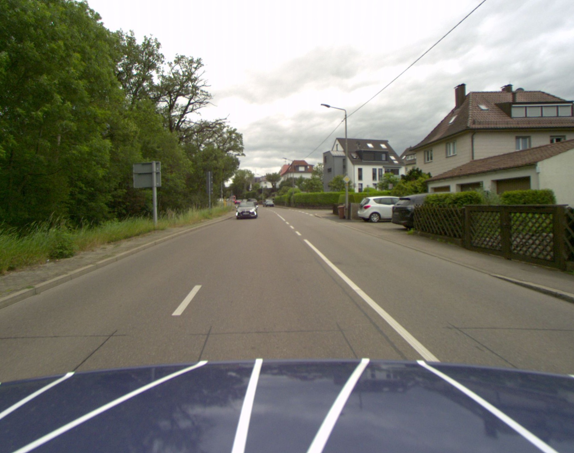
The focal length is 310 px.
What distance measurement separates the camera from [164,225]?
1653 cm

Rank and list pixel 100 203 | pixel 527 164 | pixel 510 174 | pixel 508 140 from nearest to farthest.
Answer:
pixel 527 164
pixel 510 174
pixel 100 203
pixel 508 140

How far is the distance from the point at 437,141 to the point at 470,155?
4.87m

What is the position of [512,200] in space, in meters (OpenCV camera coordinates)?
(8.68, -1.09, 13.08)

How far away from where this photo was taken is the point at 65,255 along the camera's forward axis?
810 centimetres

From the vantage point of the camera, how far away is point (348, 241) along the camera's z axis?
12.0 metres

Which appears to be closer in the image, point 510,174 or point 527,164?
point 527,164

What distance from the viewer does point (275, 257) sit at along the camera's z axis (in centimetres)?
904

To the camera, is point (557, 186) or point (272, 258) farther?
point (557, 186)

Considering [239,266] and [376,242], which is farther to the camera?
[376,242]

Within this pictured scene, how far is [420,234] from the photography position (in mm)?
12529

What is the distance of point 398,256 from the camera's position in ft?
30.9

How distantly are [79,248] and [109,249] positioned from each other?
1300 mm

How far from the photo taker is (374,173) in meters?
60.7

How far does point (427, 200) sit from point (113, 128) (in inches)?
716

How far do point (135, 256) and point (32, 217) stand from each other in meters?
7.34

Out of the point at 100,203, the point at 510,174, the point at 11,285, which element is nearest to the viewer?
the point at 11,285

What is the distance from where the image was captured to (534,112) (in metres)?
26.3

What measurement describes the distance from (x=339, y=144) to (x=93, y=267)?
201 feet

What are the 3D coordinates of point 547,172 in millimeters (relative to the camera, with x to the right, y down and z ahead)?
(10456, -2246, 13635)

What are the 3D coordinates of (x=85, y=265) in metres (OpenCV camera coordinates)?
(-5.28, 1.01, 7.84)

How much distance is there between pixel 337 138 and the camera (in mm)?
64361

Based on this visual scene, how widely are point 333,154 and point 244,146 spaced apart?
76.1ft
